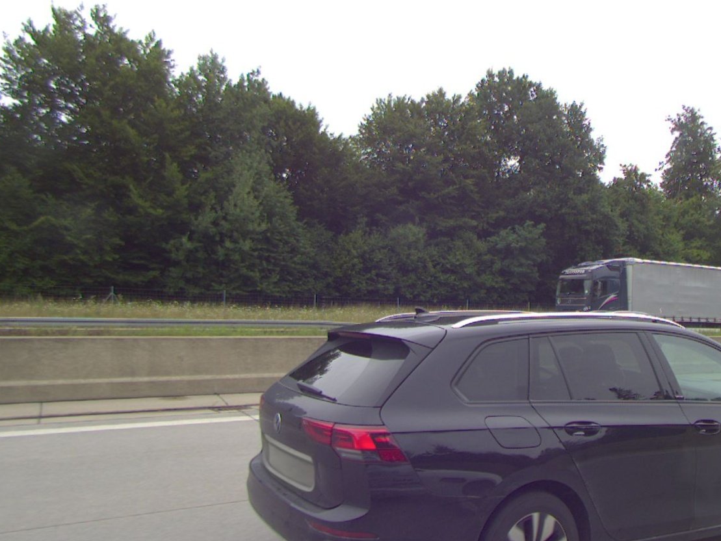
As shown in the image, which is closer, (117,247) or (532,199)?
(117,247)

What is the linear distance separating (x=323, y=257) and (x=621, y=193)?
36.8m

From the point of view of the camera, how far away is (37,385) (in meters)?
9.70

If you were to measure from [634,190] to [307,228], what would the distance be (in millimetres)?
38948

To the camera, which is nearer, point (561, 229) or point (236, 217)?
point (236, 217)

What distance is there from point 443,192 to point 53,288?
32934mm

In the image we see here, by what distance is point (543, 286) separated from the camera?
2298 inches

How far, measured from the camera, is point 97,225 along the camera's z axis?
45.5m

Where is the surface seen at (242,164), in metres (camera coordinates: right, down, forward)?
(-8.02, -6.99, 46.01)

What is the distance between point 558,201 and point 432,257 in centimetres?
1322

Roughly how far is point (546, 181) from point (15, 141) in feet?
137

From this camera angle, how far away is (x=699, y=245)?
72.6 m

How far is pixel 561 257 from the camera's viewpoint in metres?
59.6

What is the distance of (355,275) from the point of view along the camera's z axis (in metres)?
50.4

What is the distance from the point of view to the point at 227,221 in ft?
146

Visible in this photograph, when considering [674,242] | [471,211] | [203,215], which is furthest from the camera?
[674,242]

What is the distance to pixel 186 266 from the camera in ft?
147

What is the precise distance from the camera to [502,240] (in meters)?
56.1

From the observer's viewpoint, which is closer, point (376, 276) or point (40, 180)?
point (40, 180)

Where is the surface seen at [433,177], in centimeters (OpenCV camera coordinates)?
(655, -783, 5609)

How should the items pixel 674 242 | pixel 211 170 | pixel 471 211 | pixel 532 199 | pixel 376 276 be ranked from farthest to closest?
pixel 674 242, pixel 471 211, pixel 532 199, pixel 376 276, pixel 211 170

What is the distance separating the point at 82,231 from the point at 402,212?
2662cm

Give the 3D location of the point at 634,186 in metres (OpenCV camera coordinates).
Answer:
(30.16, -8.90, 68.31)
